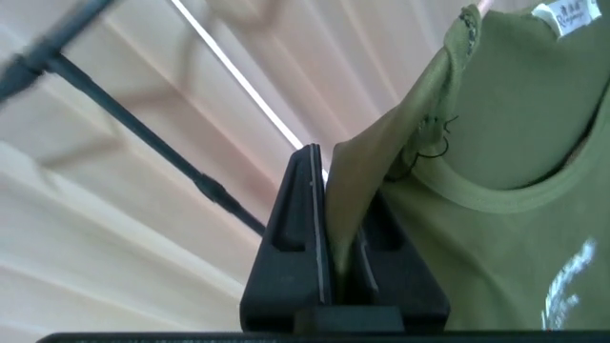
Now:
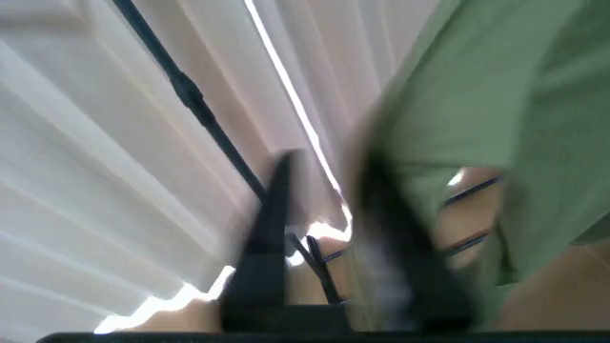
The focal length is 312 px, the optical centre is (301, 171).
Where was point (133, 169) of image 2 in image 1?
[177, 251]
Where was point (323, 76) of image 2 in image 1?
[332, 133]
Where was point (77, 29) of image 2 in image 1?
[113, 148]
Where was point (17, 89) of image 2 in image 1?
[73, 207]
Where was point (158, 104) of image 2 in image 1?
[189, 191]
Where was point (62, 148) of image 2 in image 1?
[114, 245]
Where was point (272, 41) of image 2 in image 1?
[277, 118]
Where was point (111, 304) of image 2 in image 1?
out of view
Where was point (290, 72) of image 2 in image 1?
[300, 139]
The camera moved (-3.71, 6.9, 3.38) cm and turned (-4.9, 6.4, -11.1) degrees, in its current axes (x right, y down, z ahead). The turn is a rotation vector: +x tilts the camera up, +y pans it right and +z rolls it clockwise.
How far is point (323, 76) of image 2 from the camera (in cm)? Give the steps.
In image 1: (332, 133)
Lens distortion: small
Corrected for the turn = (332, 133) rotated by (4.9, -6.4, 11.1) degrees = (307, 109)
Parallax in y = 109 − 76 = 33 px
Pixels from centre = 109 − 171 = -62 px
Depth = (focal length × move down − pixels from centre × move ahead) / parallax = (312 × 6.9 − (-62) × 3.38) / 33 = (2152.8 − (-209.56)) / 33 = 2362.36 / 33 = 71.6 cm
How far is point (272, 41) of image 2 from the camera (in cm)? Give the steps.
In image 1: (277, 118)
Lens distortion: small
Corrected for the turn = (277, 118) rotated by (4.9, -6.4, 11.1) degrees = (255, 82)
Parallax in y = 82 − 41 = 41 px
Pixels from centre = 82 − 171 = -89 px
Depth = (focal length × move down − pixels from centre × move ahead) / parallax = (312 × 6.9 − (-89) × 3.38) / 41 = (2152.8 − (-300.82)) / 41 = 2453.62 / 41 = 59.8 cm
